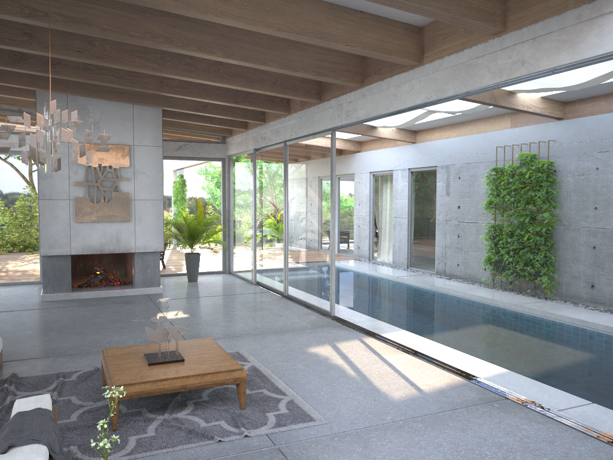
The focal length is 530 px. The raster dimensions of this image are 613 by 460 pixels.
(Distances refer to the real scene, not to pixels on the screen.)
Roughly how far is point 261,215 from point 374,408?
660 centimetres

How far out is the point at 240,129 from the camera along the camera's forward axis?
10806 millimetres

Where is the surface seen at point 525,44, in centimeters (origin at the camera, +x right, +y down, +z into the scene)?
(177, -151, 430)

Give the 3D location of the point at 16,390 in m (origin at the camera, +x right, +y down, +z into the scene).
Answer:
(-2.60, 1.43, 4.75)

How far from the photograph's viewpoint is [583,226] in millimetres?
8659

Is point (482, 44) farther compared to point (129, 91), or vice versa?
point (129, 91)

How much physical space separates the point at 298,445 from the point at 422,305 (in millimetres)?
5691

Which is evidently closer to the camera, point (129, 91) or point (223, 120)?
point (129, 91)

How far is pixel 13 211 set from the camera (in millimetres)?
10610

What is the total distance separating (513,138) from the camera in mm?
9970

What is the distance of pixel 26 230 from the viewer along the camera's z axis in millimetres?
10714

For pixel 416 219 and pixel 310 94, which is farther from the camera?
pixel 416 219

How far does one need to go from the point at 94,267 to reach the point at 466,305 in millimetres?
7541

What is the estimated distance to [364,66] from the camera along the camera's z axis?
654 centimetres

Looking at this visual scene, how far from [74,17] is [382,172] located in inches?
391

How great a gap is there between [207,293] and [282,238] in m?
1.72

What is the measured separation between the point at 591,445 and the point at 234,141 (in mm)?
9335

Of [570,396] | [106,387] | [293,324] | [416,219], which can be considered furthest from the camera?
[416,219]

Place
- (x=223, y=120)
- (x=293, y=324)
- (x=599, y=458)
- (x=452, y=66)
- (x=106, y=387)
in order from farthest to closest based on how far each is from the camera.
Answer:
(x=223, y=120) > (x=293, y=324) > (x=452, y=66) > (x=599, y=458) > (x=106, y=387)

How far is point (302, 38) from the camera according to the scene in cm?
502

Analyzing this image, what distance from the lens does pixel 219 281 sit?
11145 millimetres

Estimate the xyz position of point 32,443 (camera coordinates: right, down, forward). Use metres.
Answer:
(-1.35, 1.05, 2.61)

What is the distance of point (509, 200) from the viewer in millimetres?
10095
